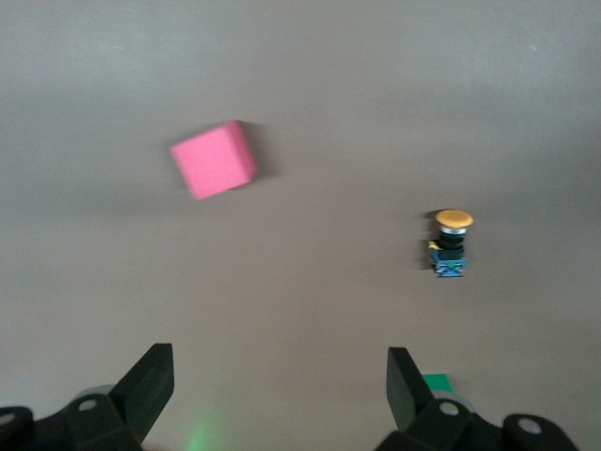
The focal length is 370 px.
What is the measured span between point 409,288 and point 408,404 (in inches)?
15.25

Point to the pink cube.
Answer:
(213, 160)

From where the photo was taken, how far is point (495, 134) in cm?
40.9

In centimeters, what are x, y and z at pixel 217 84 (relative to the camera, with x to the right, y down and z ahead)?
(-9.3, -15.7, 39.2)

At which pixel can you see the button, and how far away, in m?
(451, 244), 0.432 m

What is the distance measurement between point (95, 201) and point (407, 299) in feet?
1.38

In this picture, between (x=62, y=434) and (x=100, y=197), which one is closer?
(x=62, y=434)

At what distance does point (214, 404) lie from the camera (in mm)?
580

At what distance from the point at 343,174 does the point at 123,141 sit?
0.26 m

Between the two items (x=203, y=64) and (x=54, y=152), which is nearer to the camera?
(x=203, y=64)

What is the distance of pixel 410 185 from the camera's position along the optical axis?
43.4 cm

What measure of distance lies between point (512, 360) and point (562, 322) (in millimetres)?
87

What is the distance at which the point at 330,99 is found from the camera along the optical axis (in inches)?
15.63

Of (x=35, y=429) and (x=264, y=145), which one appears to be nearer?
(x=35, y=429)

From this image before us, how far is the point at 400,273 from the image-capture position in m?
0.48

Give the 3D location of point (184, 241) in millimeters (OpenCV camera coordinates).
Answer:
(-153, 16, 467)

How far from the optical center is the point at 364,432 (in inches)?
23.59

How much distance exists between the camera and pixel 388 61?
38.1 centimetres

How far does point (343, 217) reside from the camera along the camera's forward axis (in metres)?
0.45
